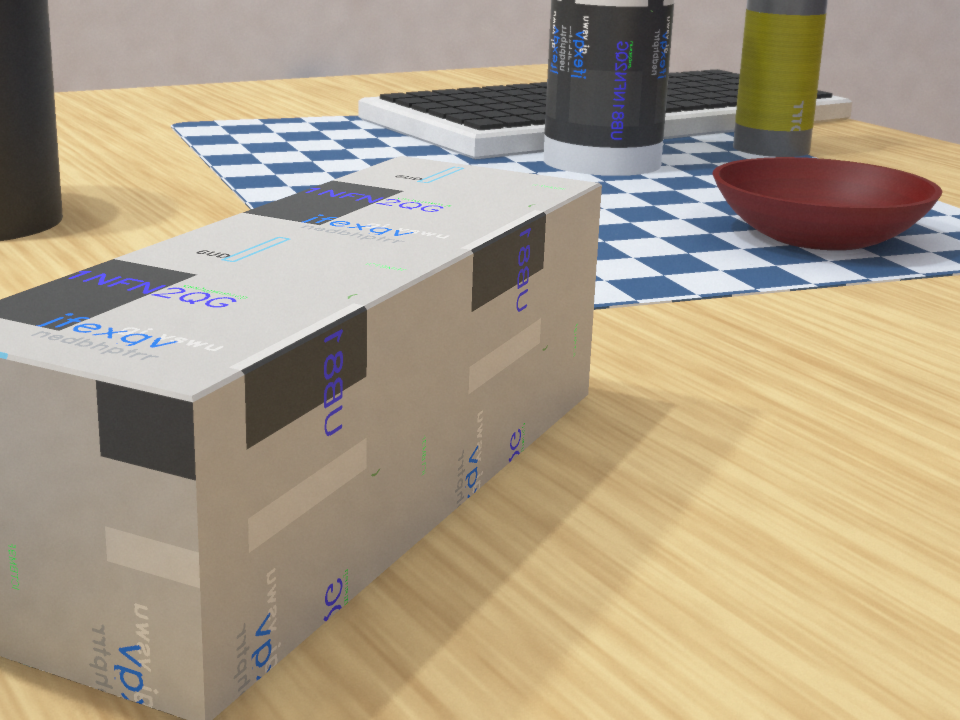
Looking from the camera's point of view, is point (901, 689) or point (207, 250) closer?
point (901, 689)

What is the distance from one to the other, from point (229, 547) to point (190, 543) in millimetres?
11

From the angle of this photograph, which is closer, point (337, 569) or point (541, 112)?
point (337, 569)

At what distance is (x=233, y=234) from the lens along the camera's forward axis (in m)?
0.355

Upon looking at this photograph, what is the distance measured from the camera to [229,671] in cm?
27.9

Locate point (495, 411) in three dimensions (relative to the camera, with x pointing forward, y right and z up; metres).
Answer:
(0.380, 0.004, -0.014)

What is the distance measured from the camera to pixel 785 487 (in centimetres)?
38.9

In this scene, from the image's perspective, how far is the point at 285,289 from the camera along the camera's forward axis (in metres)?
0.313

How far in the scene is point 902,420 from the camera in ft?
1.440

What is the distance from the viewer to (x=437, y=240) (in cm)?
35.6

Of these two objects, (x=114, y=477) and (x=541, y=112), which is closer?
(x=114, y=477)

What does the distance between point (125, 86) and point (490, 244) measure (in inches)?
111.75

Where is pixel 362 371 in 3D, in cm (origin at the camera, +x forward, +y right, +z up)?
(30.7, -2.6, -0.3)

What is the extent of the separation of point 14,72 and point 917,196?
0.399m

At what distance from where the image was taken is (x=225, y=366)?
0.873 ft

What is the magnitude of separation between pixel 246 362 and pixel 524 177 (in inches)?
7.02

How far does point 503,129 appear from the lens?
0.789 metres
